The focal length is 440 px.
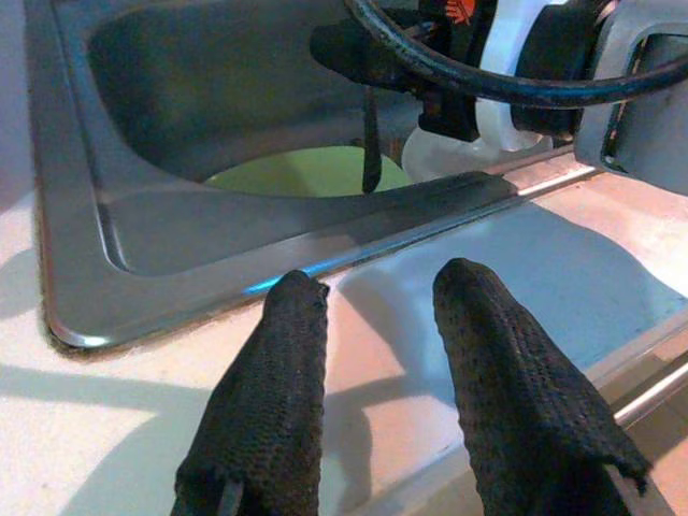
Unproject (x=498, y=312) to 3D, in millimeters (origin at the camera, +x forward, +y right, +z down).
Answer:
(76, 26, 9)

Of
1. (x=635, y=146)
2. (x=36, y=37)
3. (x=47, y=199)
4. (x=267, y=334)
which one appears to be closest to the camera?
(x=267, y=334)

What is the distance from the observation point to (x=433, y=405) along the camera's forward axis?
0.116 meters

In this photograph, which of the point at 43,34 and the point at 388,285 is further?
the point at 43,34

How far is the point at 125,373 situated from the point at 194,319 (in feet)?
0.073

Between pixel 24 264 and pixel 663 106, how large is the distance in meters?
0.201

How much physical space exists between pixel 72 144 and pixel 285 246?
0.123 metres

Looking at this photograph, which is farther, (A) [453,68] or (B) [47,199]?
(B) [47,199]

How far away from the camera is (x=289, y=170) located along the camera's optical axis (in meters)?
0.497

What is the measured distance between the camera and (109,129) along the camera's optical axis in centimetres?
21.2

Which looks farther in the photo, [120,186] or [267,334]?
[120,186]

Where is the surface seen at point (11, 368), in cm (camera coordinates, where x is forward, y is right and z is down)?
(11.5, -9.1, 2.9)

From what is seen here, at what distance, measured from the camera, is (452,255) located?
15.8 centimetres

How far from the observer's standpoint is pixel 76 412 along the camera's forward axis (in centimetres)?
10.9

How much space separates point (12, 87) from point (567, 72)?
0.281 metres

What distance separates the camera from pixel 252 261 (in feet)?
0.476

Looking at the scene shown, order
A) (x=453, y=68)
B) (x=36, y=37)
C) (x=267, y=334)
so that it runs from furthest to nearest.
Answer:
(x=36, y=37)
(x=453, y=68)
(x=267, y=334)

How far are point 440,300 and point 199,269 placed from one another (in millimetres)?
82

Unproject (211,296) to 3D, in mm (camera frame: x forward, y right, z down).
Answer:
(131, -42, 11)

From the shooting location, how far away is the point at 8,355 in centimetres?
11.8

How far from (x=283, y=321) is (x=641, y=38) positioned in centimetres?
12.6

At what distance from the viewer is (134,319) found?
4.87 inches

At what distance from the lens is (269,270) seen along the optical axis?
0.142 metres
